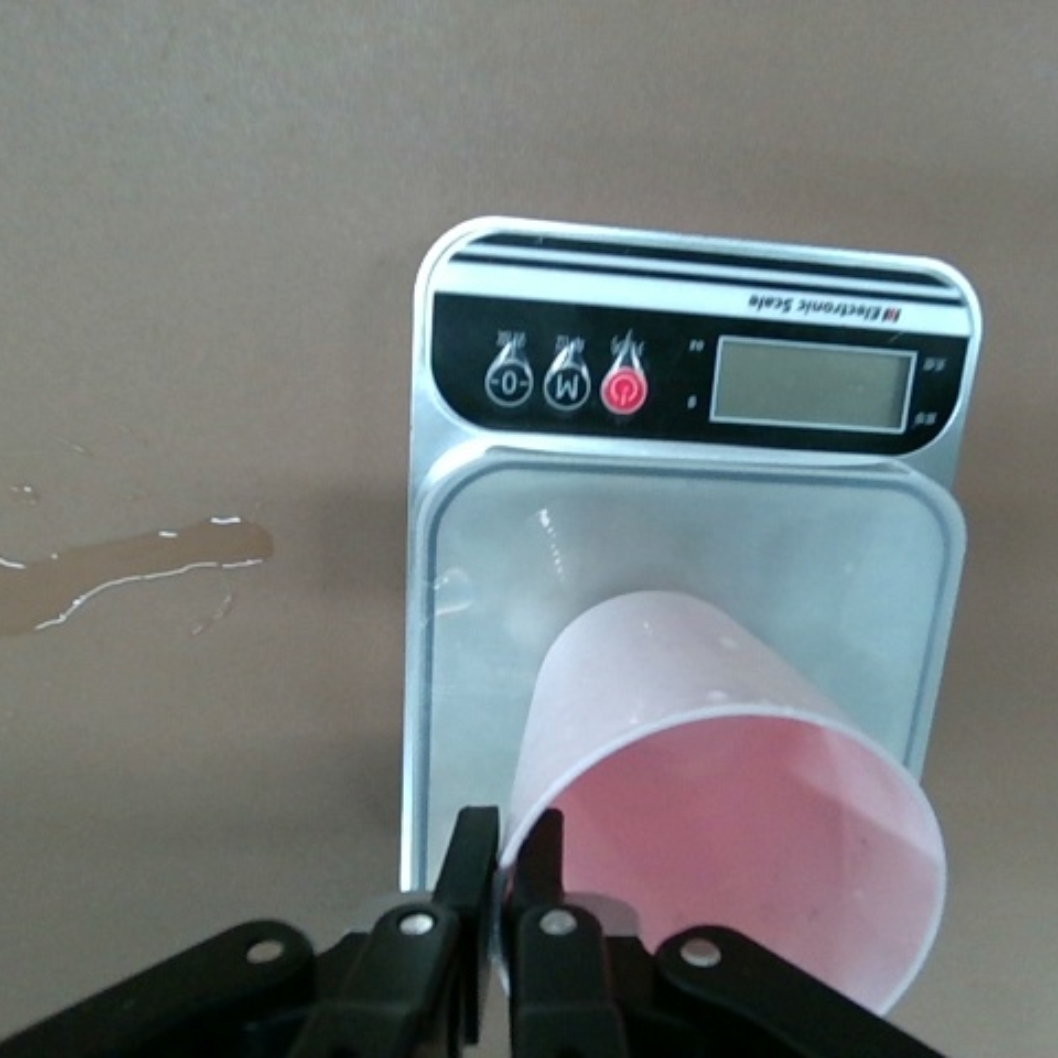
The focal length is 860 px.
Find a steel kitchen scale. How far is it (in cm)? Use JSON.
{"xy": [719, 419], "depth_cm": 22.3}
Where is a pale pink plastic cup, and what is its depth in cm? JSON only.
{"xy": [724, 799], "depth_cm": 21.3}
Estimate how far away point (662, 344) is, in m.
0.216
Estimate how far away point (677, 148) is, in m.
0.220
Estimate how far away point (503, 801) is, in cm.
23.3
